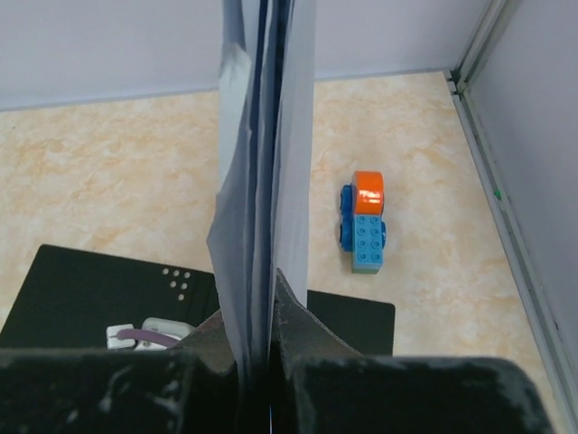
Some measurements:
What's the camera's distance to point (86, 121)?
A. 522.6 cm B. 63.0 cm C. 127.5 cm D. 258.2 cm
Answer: B
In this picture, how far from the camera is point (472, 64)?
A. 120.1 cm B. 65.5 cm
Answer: B
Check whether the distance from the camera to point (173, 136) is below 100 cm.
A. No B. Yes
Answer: B
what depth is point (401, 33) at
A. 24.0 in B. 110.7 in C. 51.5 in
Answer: A
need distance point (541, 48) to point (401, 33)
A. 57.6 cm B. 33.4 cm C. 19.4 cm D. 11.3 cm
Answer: C
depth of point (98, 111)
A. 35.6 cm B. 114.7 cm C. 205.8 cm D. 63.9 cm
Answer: D
